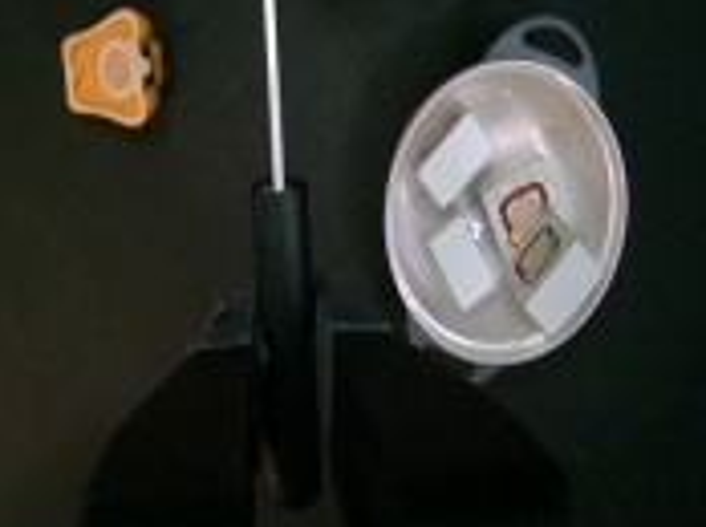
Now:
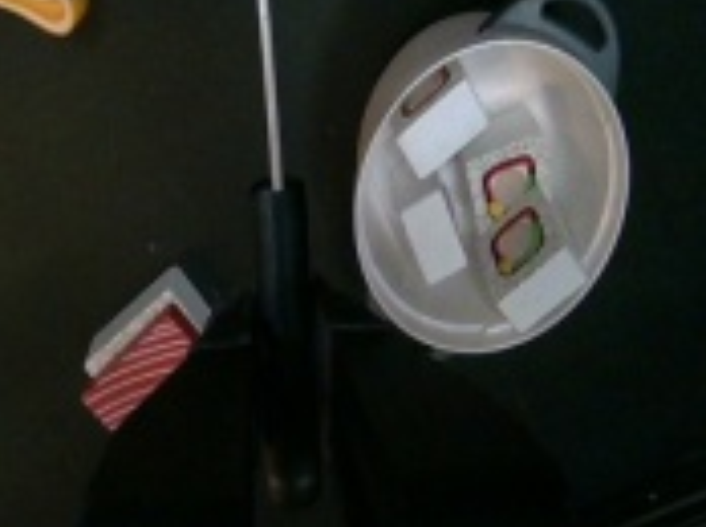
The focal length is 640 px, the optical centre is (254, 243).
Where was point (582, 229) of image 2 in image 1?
[594, 236]
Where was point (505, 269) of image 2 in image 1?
[529, 278]
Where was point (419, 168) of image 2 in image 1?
[440, 196]
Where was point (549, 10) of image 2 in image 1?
[530, 39]
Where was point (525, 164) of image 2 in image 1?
[536, 190]
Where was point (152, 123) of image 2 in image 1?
[211, 206]
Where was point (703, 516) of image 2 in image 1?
out of view
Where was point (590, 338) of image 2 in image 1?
[635, 375]
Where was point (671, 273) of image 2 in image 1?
[702, 297]
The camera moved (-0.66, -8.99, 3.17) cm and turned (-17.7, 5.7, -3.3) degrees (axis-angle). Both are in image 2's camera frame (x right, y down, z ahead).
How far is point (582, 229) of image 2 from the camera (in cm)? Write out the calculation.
Same point in image 1: (594, 236)
Lens distortion: small
With the camera's turn undone = (594, 236) rotated by (17.7, -5.7, 3.3) degrees = (535, 55)
Parallax in y = 55 - 229 = -174 px
Pixels from centre = 55 - 243 = -188 px
Depth = (focal length * move down - pixels from centre * move ahead) / parallax = (640 * (-8.99) - (-188) * 3.17) / (-174) = (-5753.6 - (-595.96)) / (-174) = -5157.64 / (-174) = 29.6 cm
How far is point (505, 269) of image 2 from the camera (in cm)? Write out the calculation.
Same point in image 1: (529, 278)
Lens distortion: small, but non-square pixels can throw off triangulation
Depth: about 29.6 cm
